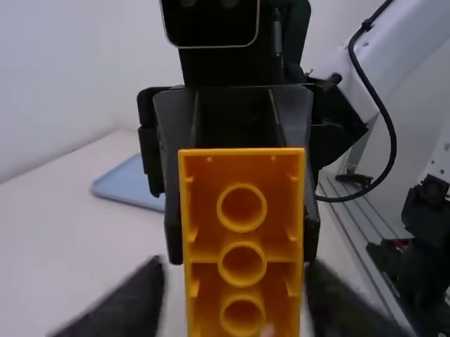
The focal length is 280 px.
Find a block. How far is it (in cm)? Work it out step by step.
Position in the image: (241, 194)
Edge pixels: (183, 242), (302, 242)
Apparent span = 302 − 183 = 119 px
True span ≈ 3.4 cm
Depth = focal length × true span ÷ apparent span = 280 × 3.4 ÷ 119 = 8.0 cm
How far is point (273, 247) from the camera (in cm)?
8.5
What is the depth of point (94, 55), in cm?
71.9
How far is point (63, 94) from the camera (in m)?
0.64
